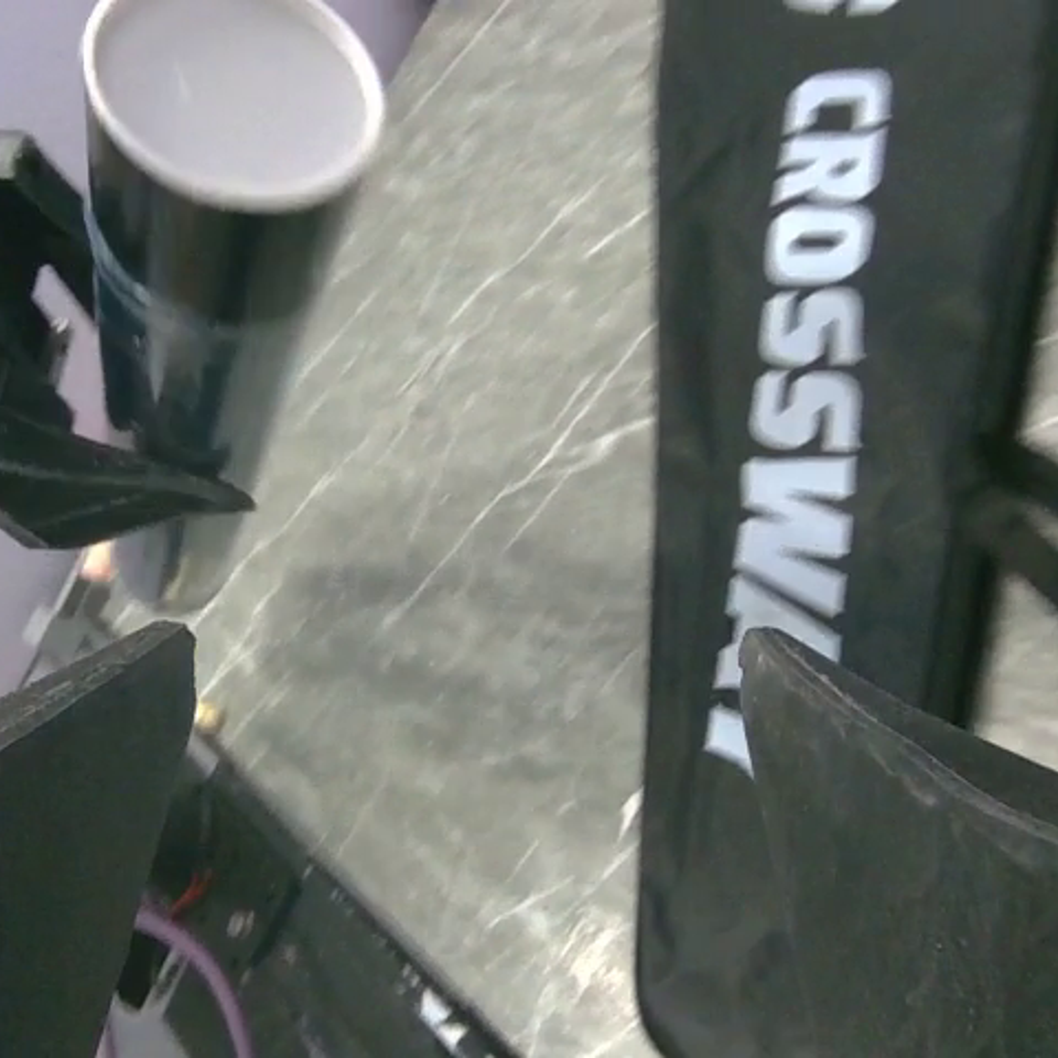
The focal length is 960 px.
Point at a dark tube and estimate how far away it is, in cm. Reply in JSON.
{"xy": [230, 87], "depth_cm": 21.5}
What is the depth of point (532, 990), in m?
0.412
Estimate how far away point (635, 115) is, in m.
0.580
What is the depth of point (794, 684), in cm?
12.0
